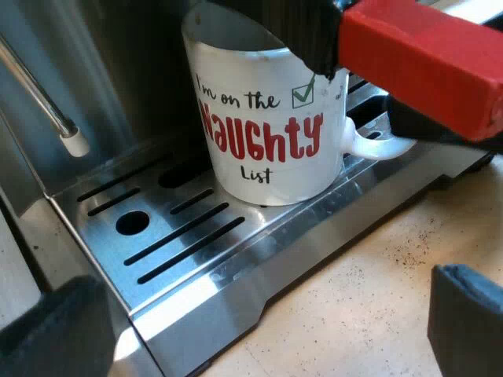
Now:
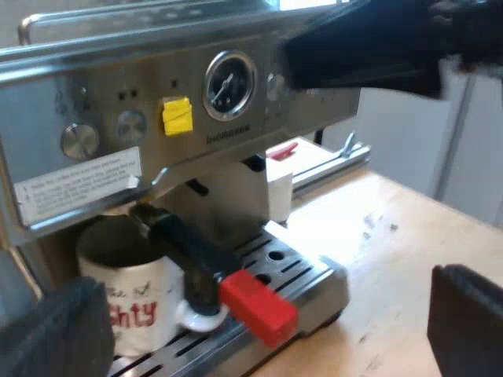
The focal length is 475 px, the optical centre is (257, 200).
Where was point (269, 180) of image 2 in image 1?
out of view
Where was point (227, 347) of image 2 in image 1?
[333, 195]
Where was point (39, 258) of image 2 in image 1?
[45, 62]
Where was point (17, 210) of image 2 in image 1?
out of view
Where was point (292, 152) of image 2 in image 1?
out of view
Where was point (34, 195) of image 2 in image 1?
out of view
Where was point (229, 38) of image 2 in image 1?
out of view
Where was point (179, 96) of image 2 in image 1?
out of view
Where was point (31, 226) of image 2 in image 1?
out of view
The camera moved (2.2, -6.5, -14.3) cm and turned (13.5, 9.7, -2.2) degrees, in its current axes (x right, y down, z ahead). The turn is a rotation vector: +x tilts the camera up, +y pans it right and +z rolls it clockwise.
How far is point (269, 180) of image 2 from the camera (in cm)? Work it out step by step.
In image 1: out of view, so can't triangulate
Estimated depth ≈ 63.7 cm
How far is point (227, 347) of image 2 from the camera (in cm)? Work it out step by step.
In image 1: (333, 195)
Lens distortion: small
With the camera's turn undone = (333, 195) rotated by (-13.5, -9.7, 2.2) degrees = (250, 310)
Disparity in y = 310 − 347 = -37 px
Pixels from centre = 310 − 200 = 110 px
Depth = (focal length × move down − pixels from centre × move ahead) / disparity = (475 × (-6.5) − 110 × (-14.3)) / (-37) = (-3087.5 − (-1573)) / (-37) = -1514.5 / (-37) = 40.9 cm
